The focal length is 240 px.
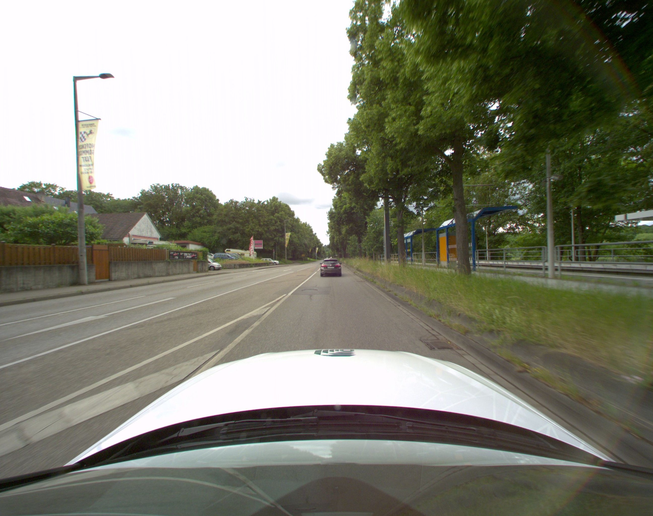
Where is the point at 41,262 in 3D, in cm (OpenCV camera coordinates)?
(-1390, 28, 1174)

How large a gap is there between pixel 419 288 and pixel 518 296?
2.99 metres

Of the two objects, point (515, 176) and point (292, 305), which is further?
point (292, 305)

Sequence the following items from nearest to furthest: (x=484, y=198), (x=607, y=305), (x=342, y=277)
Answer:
(x=607, y=305)
(x=342, y=277)
(x=484, y=198)

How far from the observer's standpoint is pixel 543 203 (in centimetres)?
1991

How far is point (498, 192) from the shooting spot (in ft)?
82.5

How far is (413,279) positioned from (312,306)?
11.2 feet

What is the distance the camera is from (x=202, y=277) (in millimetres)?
20479

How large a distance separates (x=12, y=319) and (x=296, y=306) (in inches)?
294

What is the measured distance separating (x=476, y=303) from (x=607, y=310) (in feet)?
6.76

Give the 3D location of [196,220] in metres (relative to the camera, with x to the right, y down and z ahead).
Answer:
(-33.39, -8.91, 60.73)

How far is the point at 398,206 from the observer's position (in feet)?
51.1

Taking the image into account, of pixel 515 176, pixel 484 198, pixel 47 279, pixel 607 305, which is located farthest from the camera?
pixel 484 198

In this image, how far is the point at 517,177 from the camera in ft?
17.6

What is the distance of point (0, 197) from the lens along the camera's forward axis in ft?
124

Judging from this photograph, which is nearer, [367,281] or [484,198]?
[367,281]

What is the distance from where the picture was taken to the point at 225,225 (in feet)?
201

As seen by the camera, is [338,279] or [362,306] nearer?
[362,306]

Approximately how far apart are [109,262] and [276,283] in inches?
414

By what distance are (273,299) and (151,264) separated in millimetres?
15041

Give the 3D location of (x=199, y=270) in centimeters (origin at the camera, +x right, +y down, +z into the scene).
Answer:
(-1364, 139, 2533)

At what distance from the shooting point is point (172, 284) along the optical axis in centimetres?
1486

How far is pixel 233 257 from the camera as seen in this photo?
36175 millimetres
